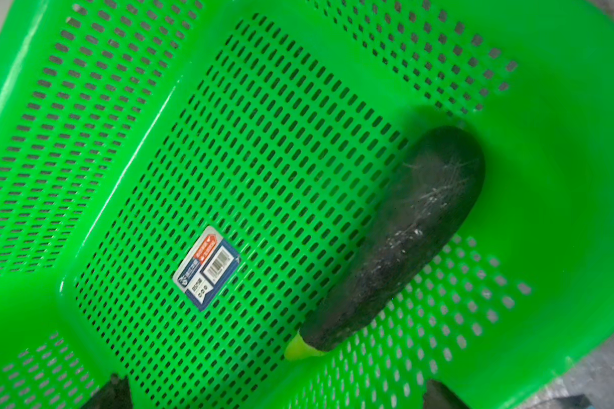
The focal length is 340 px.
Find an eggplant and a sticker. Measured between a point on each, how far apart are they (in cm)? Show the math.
Eggplant: pixel (426, 205), depth ≈ 16.5 cm
Sticker: pixel (212, 261), depth ≈ 24.6 cm
Offset in the image plane ≈ 12.7 cm
Depth offset = 24.6 - 16.5 = 8.1 cm
Straight-line distance = √(offset in the image plane² + depth offset²) = √(12.7² + 8.1²) = 15.1 cm
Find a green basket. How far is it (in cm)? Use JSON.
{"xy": [232, 51], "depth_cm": 22.8}
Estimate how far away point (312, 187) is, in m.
0.217
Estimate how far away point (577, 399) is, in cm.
18.9
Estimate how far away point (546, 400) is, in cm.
19.3
